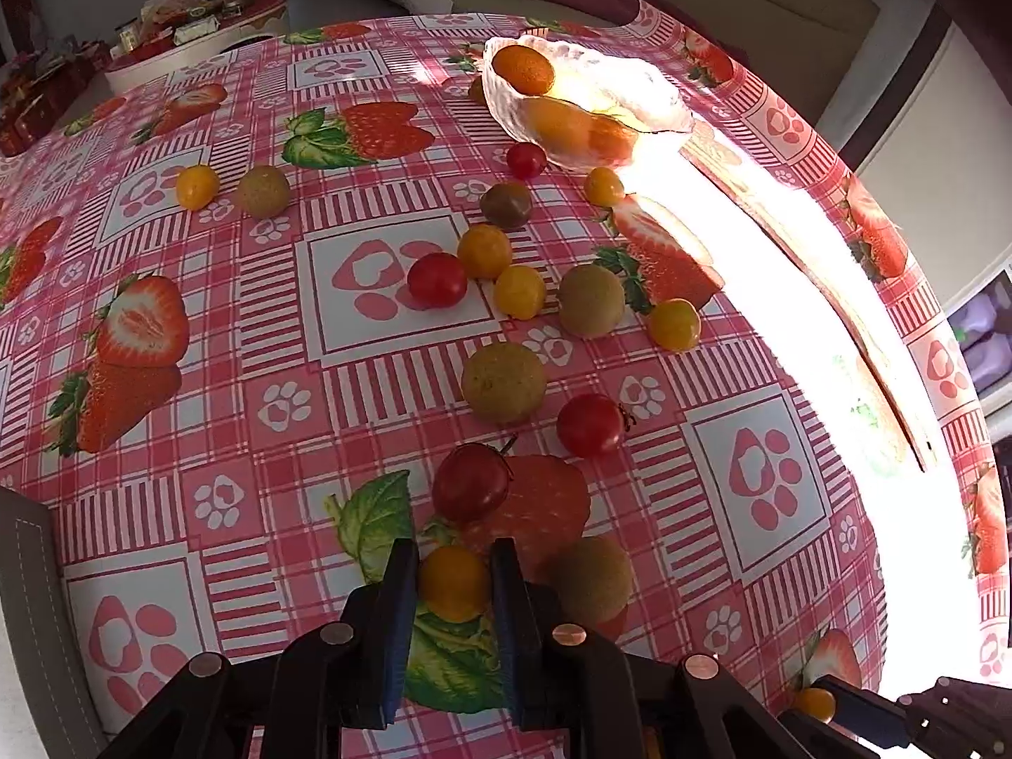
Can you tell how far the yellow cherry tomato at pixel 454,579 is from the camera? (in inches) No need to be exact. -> 4 in
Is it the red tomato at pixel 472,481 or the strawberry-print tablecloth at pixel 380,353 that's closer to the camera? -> the red tomato
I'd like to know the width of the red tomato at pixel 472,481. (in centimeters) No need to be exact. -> 2 cm
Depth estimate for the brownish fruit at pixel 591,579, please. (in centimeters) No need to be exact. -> 11 cm
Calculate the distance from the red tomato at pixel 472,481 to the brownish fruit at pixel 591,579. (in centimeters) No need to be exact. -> 4 cm
